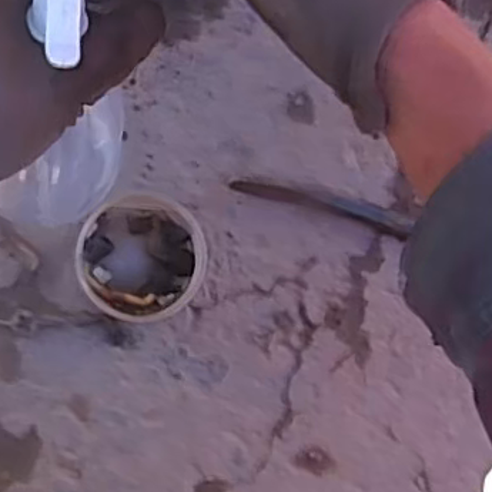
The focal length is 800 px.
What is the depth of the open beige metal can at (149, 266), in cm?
55.2
